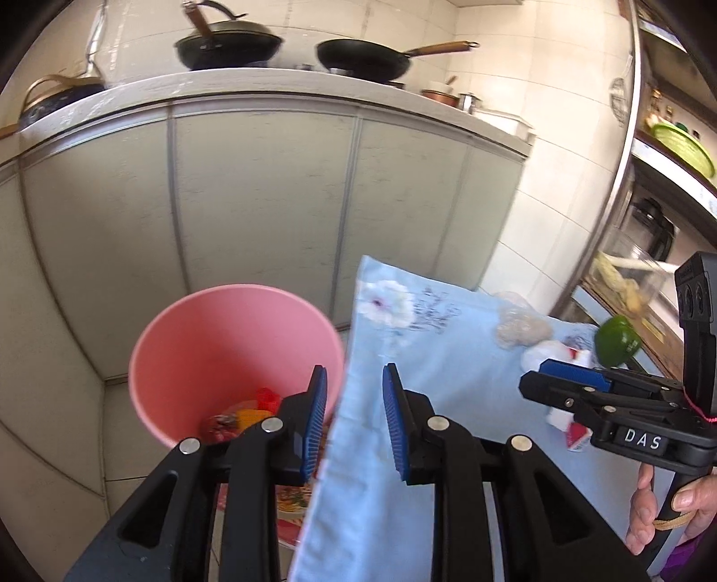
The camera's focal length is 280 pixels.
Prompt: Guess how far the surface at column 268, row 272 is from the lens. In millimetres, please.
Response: Its depth is about 654 millimetres.

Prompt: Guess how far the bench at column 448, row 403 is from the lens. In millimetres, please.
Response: Its depth is about 252 millimetres.

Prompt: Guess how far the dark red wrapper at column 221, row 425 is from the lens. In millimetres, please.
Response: Its depth is about 339 millimetres.

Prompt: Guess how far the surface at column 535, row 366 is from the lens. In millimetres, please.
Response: Its depth is about 267 millimetres.

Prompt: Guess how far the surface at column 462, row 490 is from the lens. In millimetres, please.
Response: Its depth is about 51 millimetres.

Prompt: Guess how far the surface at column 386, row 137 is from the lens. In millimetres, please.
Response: Its depth is about 569 millimetres.

